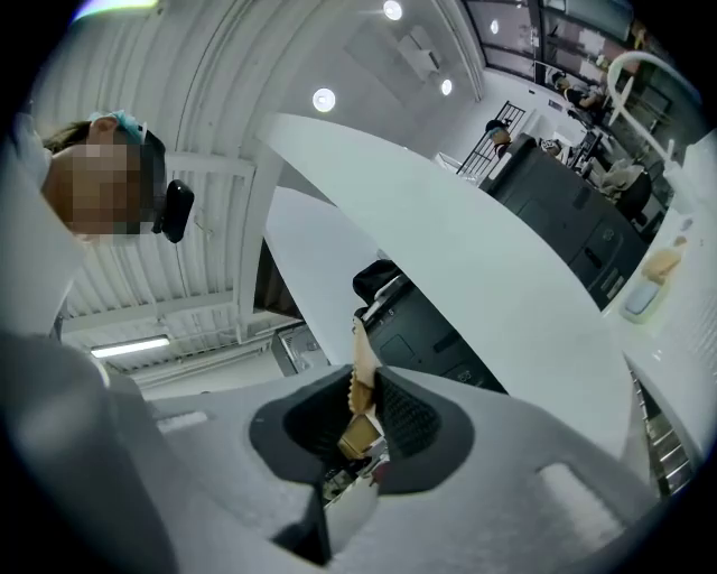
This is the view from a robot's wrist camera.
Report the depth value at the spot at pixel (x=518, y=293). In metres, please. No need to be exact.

0.21

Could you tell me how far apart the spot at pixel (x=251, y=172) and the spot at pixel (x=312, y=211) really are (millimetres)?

1316

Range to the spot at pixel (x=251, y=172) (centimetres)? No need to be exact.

110

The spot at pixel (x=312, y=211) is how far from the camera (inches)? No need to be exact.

94

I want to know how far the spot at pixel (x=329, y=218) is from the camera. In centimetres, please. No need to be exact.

254

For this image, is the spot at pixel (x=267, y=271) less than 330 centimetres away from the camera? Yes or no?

yes

